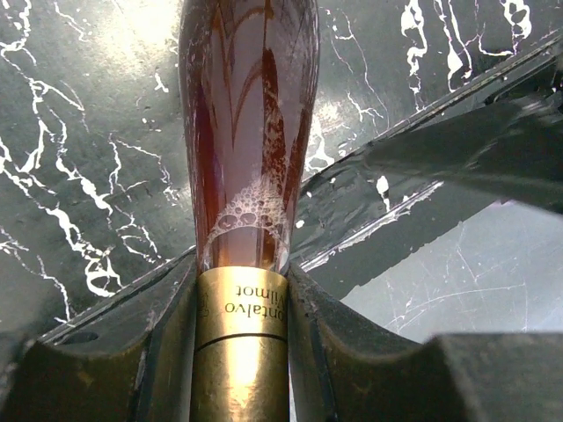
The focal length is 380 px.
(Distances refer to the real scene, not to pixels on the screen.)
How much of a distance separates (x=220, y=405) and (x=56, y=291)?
0.895ft

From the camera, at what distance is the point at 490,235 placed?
0.435m

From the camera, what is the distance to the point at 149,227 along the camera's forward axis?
1.046 ft

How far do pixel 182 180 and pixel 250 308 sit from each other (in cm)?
22.7

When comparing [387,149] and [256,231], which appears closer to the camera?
[256,231]

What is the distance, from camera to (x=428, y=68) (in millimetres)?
361

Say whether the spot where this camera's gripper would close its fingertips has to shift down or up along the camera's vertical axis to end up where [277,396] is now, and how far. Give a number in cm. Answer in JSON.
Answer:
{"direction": "down", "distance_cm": 3.3}

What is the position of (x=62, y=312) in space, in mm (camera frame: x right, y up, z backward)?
(-191, -89, -314)

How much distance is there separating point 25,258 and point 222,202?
0.261m

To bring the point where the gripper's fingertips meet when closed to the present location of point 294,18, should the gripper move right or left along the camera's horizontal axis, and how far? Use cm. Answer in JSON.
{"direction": "right", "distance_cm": 2.0}

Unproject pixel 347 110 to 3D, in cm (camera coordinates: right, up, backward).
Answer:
(5.8, 9.0, -34.7)

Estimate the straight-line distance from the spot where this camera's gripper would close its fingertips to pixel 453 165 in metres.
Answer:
0.093

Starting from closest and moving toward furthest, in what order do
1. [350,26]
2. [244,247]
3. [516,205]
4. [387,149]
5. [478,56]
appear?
[244,247] → [387,149] → [350,26] → [478,56] → [516,205]

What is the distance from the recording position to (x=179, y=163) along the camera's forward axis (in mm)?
314

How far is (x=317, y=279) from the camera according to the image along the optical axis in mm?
381

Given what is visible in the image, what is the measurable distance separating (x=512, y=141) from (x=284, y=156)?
0.309 feet

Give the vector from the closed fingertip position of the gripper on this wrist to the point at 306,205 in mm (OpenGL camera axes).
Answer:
(38, 24, -211)

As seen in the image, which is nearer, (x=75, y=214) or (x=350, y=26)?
(x=75, y=214)

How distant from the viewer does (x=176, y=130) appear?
30.6 cm

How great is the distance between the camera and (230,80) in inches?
4.95

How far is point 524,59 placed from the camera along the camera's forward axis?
1.282ft

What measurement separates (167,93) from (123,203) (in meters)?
0.097

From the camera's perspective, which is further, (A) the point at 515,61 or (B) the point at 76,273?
(A) the point at 515,61

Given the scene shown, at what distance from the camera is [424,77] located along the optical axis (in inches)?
14.27

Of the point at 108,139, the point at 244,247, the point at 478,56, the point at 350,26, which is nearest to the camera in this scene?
the point at 244,247

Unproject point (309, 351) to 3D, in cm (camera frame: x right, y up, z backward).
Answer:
(0.6, -3.2, -8.7)

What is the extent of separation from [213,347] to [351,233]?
0.950 feet
